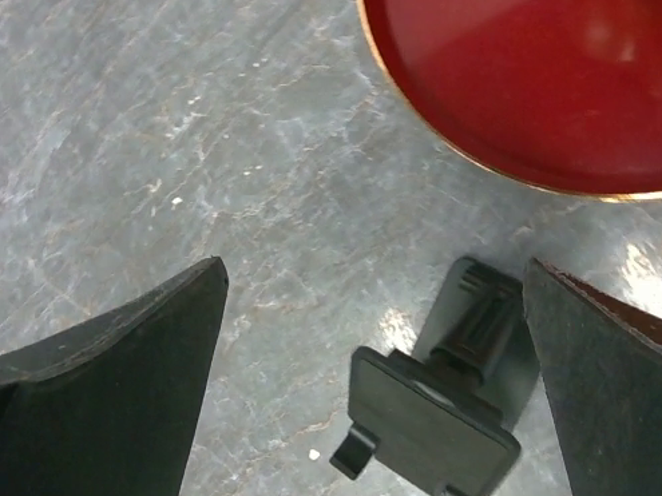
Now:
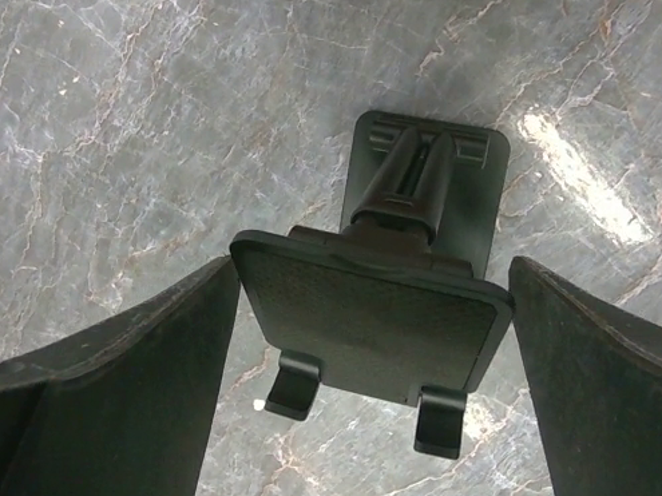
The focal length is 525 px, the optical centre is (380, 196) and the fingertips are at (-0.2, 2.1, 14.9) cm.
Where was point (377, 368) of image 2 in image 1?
[418, 460]
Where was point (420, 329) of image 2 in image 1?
[458, 448]
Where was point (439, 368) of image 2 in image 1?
[462, 476]
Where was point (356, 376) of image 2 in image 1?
[401, 460]
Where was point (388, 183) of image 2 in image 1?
[463, 329]
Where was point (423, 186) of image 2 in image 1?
[487, 341]
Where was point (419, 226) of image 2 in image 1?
[475, 372]
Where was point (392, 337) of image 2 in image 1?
[435, 443]
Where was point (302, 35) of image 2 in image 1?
[431, 185]
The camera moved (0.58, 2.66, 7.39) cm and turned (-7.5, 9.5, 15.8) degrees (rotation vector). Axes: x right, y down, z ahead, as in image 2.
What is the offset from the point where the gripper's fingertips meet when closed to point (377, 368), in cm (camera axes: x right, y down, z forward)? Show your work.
In image 1: (418, 460)
Lens distortion: small, but the point shifts too little to triangulate reliably
Estimated depth ≈ 16.1 cm
Right of the camera = (x - centre x) × depth / focal length = (377 - 380) × 16.1 / 525 = -0.1 cm
Down from the camera = (y - centre y) × depth / focal length = (368 - 196) × 16.1 / 525 = 5.3 cm
From the fingertips = (right, down, depth) - fingertips = (-0.1, 5.3, 16.1) - (-0.2, 2.1, 14.9) = (0.1, 3.2, 1.2) cm
Is that point where the fingertips would close? no
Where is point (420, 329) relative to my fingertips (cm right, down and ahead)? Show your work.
In image 1: (458, 448)
Lens distortion: small, but the point shifts too little to triangulate reliably
Estimated depth ≈ 13.0 cm
Right of the camera = (x - centre x) × depth / focal length = (420 - 380) × 13.0 / 525 = 1.0 cm
Down from the camera = (y - centre y) × depth / focal length = (329 - 196) × 13.0 / 525 = 3.3 cm
From the fingertips = (right, down, depth) - fingertips = (1.0, 3.3, 13.0) - (-0.2, 2.1, 14.9) = (1.2, 1.2, -1.9) cm
Is that point where the fingertips would close? yes
